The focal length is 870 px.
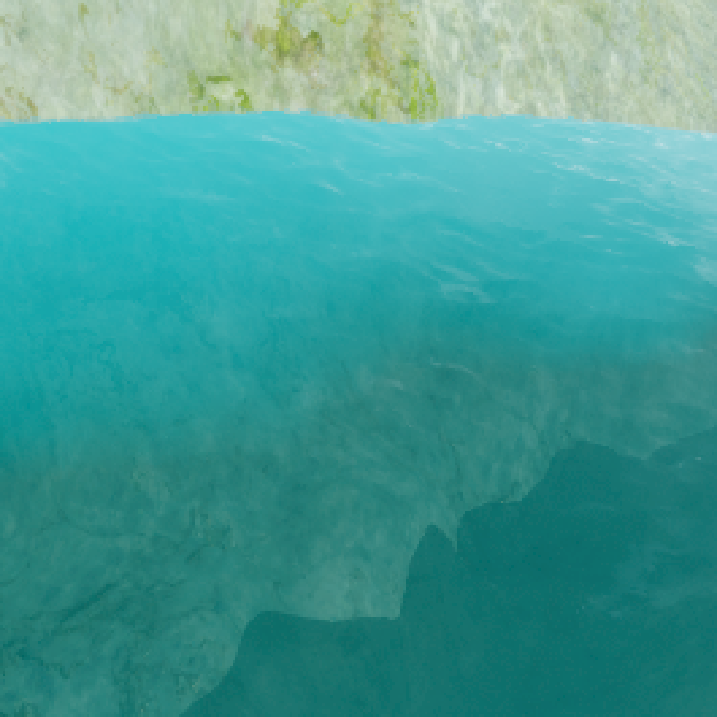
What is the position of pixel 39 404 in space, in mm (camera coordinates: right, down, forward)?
(-5896, 866, 15883)

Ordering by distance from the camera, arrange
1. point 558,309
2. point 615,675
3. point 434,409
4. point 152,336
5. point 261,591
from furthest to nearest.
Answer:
point 558,309
point 434,409
point 615,675
point 152,336
point 261,591

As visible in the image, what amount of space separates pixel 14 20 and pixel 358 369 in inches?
422

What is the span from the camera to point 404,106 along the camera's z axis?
23.5 m

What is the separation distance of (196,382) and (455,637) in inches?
313

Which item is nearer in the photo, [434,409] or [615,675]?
[615,675]

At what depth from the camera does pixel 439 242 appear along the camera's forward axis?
2283cm

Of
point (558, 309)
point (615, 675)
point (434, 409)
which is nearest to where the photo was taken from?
point (615, 675)

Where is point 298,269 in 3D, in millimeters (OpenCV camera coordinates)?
(-1406, -2057, 20249)

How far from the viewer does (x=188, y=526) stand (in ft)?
54.2

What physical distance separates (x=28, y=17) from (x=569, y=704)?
19.4m

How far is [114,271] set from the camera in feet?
58.2

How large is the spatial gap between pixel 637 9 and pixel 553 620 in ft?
66.3

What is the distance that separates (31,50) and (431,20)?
1122 centimetres

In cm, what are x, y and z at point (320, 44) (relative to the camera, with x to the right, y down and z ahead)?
(-102, -822, 2302)

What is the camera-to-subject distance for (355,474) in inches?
719

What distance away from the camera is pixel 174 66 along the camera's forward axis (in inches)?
821

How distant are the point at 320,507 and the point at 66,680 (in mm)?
5752

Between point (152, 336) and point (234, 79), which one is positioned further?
point (234, 79)

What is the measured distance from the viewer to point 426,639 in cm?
1812

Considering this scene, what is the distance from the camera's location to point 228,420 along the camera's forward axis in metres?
17.7

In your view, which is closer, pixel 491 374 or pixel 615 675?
pixel 615 675

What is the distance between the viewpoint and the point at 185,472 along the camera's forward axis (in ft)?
55.6
